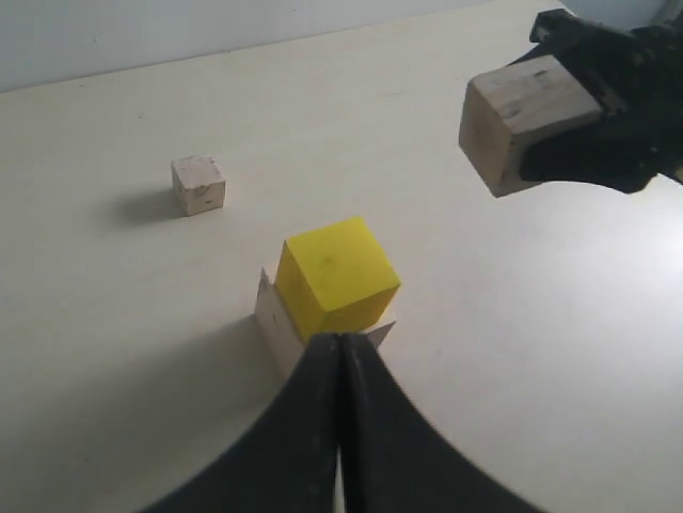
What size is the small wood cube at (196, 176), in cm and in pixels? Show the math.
Actual size ≈ 5.4 cm
Endpoints: (191, 156), (206, 210)
Size in the image = √((206 - 191)² + (210 - 156)²) = 56 px
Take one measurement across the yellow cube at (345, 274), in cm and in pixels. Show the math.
Actual size ≈ 8.0 cm
Endpoints: (285, 304), (385, 255)
Size in the image = √((385 - 285)² + (304 - 255)²) = 111 px
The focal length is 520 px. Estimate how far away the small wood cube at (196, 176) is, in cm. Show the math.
Depth = focal length × actual size / size in the image = 520 × 5.4 / 56 = 50.1 cm
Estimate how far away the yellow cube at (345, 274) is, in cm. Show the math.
Depth = focal length × actual size / size in the image = 520 × 8.0 / 111 = 37.5 cm
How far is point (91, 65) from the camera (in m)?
0.595
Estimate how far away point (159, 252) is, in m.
0.487
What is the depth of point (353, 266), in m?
0.351
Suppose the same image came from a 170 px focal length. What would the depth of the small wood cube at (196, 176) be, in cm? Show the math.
Depth = focal length × actual size / size in the image = 170 × 5.4 / 56 = 16.4 cm
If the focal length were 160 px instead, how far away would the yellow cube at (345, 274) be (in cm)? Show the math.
Depth = focal length × actual size / size in the image = 160 × 8.0 / 111 = 11.5 cm
